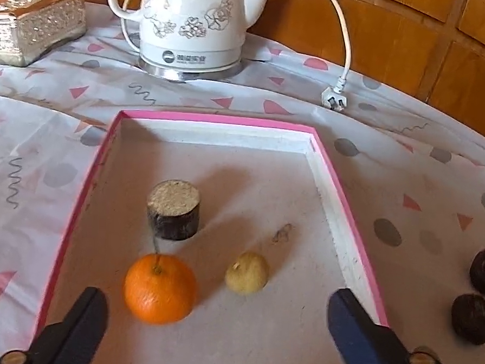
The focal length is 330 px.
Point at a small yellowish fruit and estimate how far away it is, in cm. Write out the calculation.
Pixel: (246, 272)
Edges: (233, 291), (263, 257)
Apparent span = √((263 − 233)² + (291 − 257)²) = 45 px
True span ≈ 2.8 cm
Distance from the camera = focal length × true span ÷ apparent span = 330 × 2.8 ÷ 45 = 20.5 cm
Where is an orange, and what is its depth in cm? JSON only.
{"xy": [160, 287], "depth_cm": 16.4}
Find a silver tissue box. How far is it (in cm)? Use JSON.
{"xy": [32, 24], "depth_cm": 41.2}
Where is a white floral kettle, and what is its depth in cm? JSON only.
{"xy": [190, 12], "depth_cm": 35.7}
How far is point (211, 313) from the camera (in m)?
0.191
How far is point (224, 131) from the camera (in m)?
0.306
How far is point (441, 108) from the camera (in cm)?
43.0
